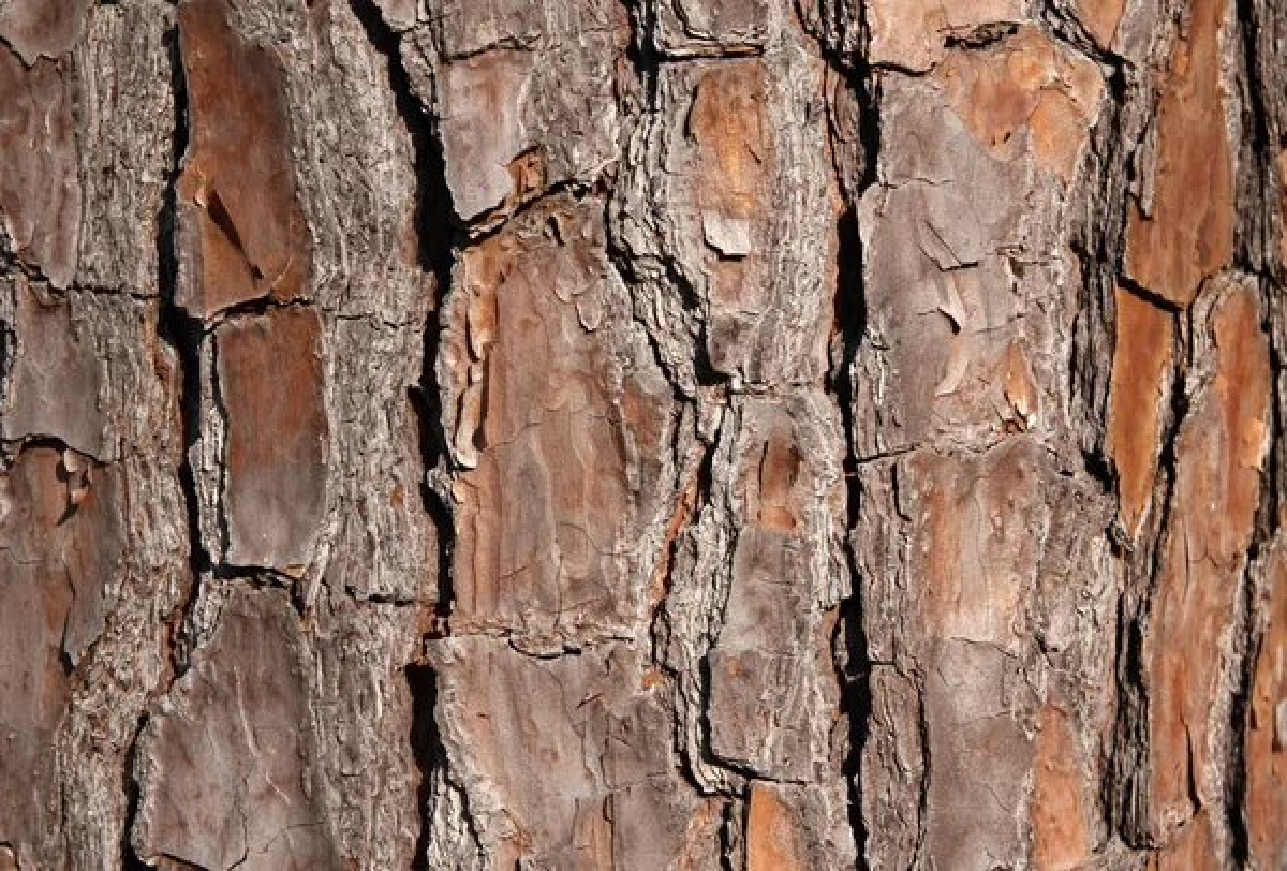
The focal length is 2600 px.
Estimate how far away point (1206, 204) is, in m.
0.814
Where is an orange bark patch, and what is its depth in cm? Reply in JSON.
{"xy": [1204, 556], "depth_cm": 82.2}
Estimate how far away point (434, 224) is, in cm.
77.4
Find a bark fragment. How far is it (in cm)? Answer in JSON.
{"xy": [273, 438], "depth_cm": 78.2}
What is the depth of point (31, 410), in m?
0.841
